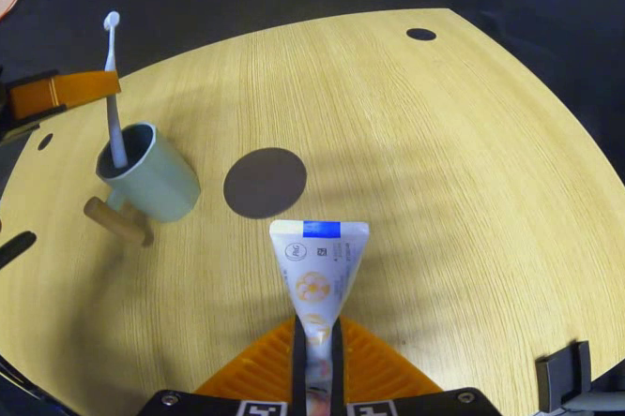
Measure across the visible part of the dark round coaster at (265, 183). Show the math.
Physical size ≈ 9.0 cm
Edges: (228, 204), (302, 161)
Size in pixels = √((302 - 228)² + (204 - 161)²) = 86 px
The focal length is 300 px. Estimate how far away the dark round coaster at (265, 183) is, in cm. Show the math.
Depth = focal length × physical size / size in pixels = 300 × 9.0 / 86 = 31.4 cm
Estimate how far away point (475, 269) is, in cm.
21.9
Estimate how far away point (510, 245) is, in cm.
22.2
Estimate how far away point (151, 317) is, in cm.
23.9
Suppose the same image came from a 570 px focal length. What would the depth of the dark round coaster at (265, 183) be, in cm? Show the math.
Depth = focal length × physical size / size in pixels = 570 × 9.0 / 86 = 59.7 cm
